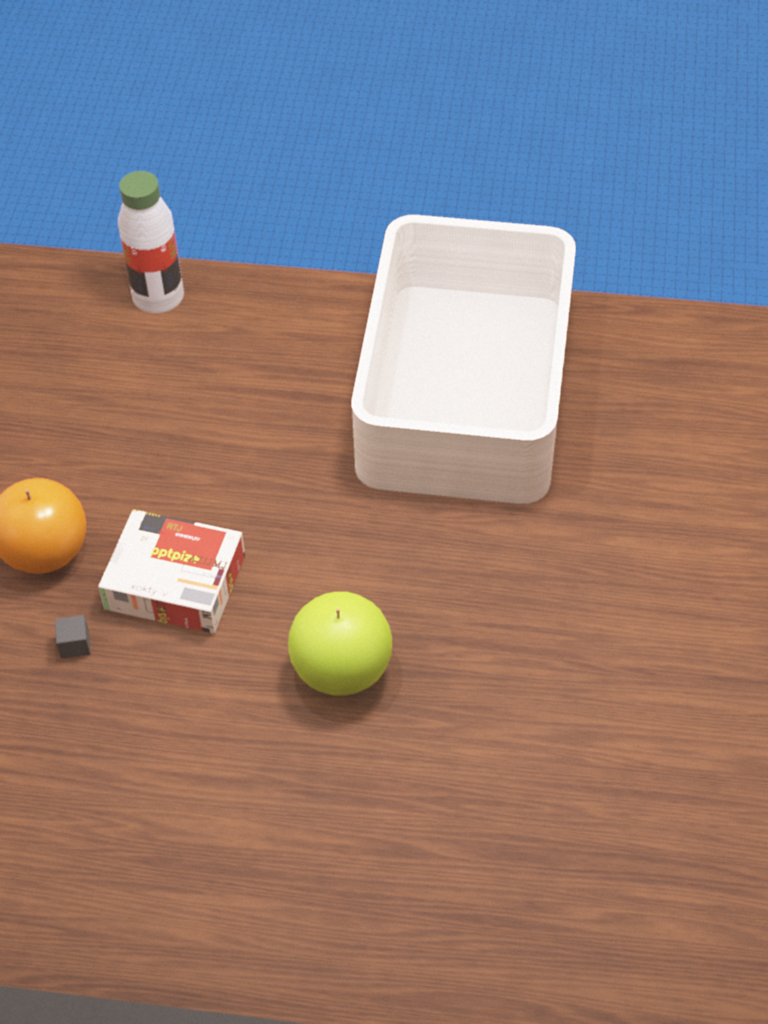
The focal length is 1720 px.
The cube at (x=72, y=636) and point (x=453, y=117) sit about 1.92 m from each other.
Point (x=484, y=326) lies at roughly 1.40 m from the camera.
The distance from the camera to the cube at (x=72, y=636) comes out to 1.20 m.
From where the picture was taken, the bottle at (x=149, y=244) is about 1.35 m away.
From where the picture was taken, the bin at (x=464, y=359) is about 1.37 m away.
